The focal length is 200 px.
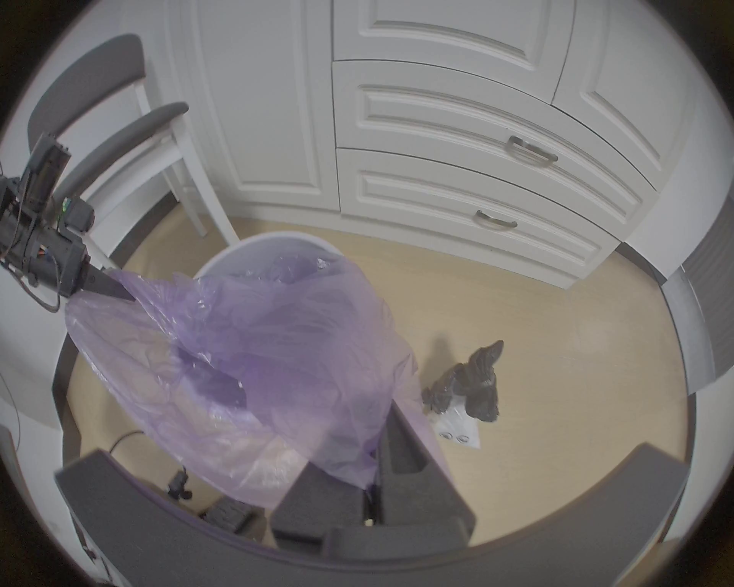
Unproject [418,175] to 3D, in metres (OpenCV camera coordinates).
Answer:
(0.113, -0.259, 0.390)

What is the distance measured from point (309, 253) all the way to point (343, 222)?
35.2 cm

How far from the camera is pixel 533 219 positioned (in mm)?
376

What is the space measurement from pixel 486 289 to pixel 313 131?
59.0 cm

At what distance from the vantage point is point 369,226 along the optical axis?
561 millimetres

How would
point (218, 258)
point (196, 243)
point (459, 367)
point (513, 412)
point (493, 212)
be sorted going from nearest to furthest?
point (218, 258) → point (459, 367) → point (513, 412) → point (493, 212) → point (196, 243)

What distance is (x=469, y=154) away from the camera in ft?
1.037

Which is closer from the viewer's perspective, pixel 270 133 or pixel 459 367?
pixel 459 367

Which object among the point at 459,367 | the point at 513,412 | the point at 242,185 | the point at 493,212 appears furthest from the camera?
the point at 242,185

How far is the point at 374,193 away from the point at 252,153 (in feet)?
1.163

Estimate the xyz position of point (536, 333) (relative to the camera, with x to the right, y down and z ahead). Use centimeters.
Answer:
(46.1, 10.8, 43.5)

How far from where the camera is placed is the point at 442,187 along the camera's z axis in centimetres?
39.8

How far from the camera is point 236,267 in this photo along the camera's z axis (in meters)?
0.252

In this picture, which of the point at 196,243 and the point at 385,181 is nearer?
the point at 385,181

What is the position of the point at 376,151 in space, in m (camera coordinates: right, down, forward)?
(0.020, -0.304, 0.367)

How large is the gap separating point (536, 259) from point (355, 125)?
58.1 cm

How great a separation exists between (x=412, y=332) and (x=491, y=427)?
0.883 feet

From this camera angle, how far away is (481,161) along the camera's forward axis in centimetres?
32.0

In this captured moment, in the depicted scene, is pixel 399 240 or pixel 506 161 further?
pixel 399 240

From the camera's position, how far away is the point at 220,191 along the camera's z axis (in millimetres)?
546

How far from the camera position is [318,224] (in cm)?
60.3

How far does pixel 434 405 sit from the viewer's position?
0.300 m

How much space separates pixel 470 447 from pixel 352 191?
63.2 centimetres
